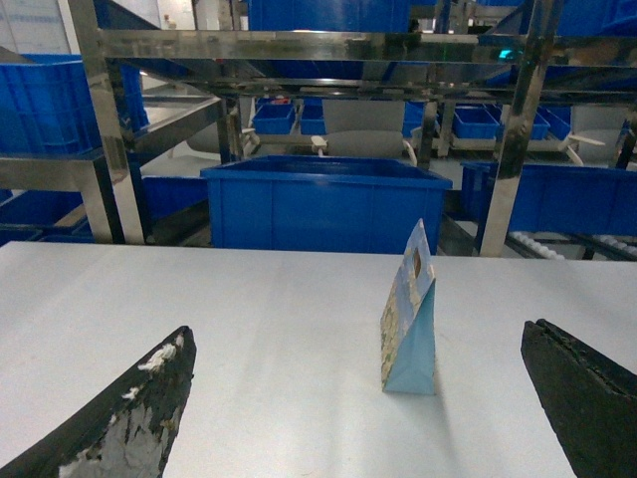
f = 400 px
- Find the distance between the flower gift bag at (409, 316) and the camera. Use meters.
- It's 0.397 meters away.
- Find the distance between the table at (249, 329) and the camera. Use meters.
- It's 0.526 meters away.
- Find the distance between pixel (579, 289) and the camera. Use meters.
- It's 0.630 meters away.
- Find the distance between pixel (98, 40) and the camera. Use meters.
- It's 0.586 meters away.
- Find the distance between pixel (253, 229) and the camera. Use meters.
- It's 0.770 meters away.
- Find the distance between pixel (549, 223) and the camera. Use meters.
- It's 1.090 meters away.
